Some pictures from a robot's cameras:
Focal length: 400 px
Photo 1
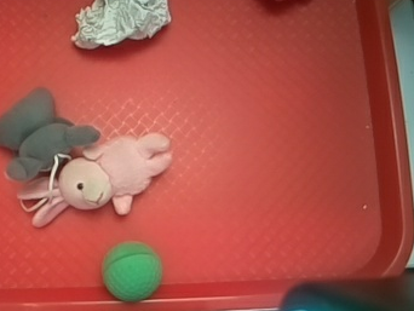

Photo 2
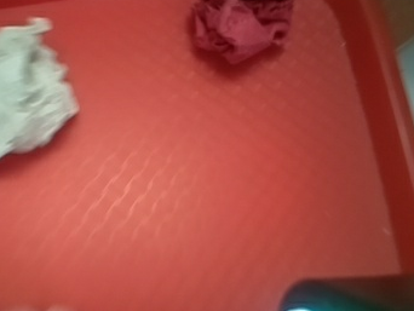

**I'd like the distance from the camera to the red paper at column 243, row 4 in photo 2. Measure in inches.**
9.0 inches

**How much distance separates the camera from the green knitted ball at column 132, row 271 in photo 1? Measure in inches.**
10.2 inches

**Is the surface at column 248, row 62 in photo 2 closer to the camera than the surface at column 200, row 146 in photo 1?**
yes

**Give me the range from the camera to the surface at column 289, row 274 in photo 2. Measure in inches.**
8.4 inches

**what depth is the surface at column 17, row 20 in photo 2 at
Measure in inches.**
8.7 inches

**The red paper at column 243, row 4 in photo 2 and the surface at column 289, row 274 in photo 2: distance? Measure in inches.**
5.8 inches

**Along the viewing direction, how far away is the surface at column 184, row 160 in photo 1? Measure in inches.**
12.1 inches

